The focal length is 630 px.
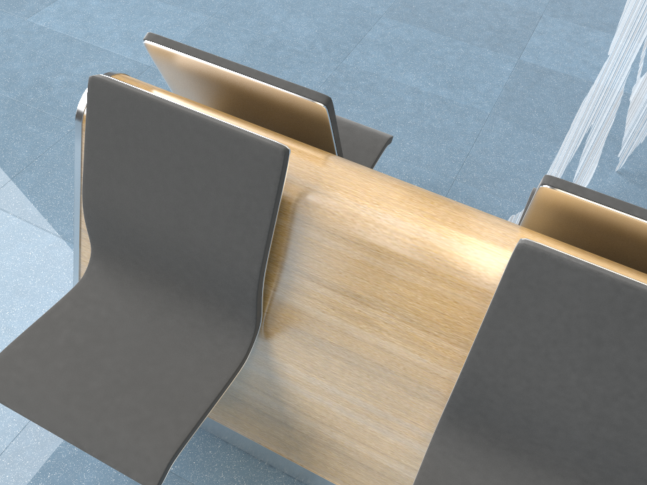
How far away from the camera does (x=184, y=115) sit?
1.31 meters

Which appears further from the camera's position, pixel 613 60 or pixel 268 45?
pixel 268 45

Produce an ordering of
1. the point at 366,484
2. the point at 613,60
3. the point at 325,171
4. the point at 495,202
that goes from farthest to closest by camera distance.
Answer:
the point at 495,202 > the point at 613,60 > the point at 366,484 > the point at 325,171

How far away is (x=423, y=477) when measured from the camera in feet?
4.48

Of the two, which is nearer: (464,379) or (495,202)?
(464,379)

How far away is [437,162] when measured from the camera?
2586 millimetres

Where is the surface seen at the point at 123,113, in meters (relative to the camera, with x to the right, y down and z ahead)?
(-0.43, -0.28, 1.37)

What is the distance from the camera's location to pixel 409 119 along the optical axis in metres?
2.76

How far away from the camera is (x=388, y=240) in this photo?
131 centimetres

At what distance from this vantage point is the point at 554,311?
1.15m

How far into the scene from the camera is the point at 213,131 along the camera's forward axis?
1301mm

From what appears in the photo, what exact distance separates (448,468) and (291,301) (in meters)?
0.51

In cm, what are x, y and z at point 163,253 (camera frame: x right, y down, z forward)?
(-38, 3, 150)

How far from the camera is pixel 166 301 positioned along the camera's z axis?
1590mm

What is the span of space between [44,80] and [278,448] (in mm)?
1993

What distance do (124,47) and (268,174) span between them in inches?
80.2

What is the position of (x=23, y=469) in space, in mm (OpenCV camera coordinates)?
(-803, 607, 1705)

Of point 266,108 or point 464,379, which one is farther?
point 266,108

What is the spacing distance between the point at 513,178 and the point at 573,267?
1512 millimetres

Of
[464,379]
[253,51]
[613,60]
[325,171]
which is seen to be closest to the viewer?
[464,379]

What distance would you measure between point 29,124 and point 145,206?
1447 mm

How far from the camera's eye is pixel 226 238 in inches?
54.8

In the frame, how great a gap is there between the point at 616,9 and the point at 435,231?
2.89m
